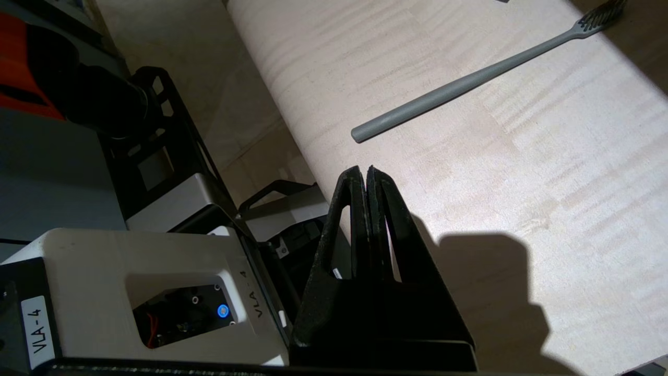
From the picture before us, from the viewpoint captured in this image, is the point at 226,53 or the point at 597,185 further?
the point at 226,53

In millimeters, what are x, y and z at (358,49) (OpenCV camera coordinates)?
(17, -107, 262)

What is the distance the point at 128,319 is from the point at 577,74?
340 millimetres

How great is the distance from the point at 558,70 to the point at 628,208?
9.0 cm

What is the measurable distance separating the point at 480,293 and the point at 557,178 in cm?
8.2

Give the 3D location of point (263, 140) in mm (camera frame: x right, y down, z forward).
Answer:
(-260, -170, 1215)

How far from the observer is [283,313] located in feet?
1.42

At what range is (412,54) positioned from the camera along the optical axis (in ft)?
0.80

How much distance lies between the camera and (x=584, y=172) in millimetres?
196

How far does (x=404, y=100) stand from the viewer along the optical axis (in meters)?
0.24

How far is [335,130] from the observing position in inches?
10.11

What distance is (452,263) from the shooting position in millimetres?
211

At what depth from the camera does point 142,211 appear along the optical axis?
1.621 feet

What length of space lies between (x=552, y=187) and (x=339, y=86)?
160 mm

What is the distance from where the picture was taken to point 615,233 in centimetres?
18.6

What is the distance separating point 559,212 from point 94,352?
292 millimetres

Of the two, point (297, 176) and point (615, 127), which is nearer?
point (615, 127)

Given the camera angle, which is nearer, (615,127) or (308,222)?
(615,127)

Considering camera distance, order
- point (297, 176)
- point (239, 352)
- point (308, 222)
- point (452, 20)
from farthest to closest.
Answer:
point (297, 176) → point (308, 222) → point (239, 352) → point (452, 20)

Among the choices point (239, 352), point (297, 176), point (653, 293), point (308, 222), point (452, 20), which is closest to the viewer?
point (653, 293)

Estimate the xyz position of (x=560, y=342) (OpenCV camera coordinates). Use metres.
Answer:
(0.124, 0.085, 0.185)

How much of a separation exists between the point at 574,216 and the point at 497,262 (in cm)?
5.0

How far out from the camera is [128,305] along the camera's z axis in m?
0.25
